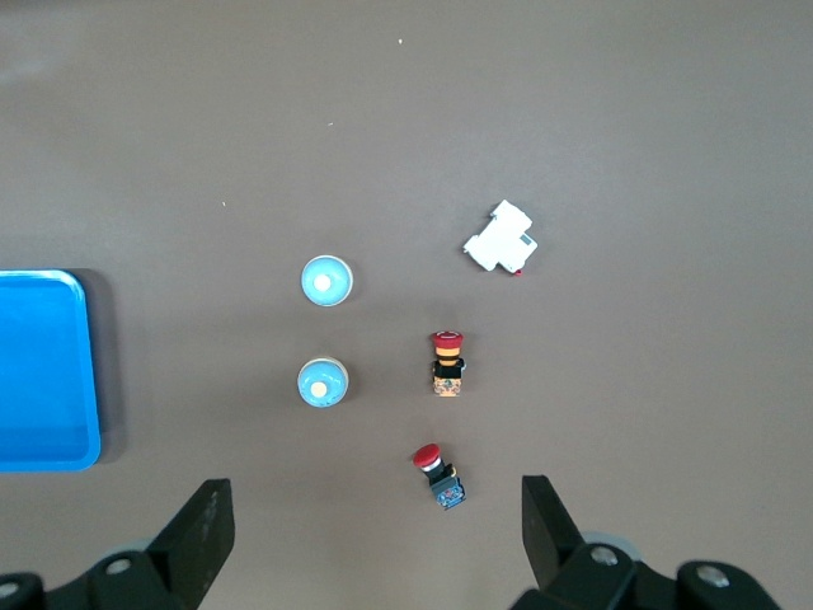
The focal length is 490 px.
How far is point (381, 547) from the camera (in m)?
0.670
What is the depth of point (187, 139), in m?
0.608
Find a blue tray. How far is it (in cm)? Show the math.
Position in the image: (48, 418)
Edge pixels: (50, 271), (50, 470)
Size in pixels = 470 - 271 = 199 px
Real size ≈ 26.2 cm
Depth = focal length · real size / size in pixels = 490 · 26.2 / 199 = 64.5 cm
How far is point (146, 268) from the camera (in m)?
0.631
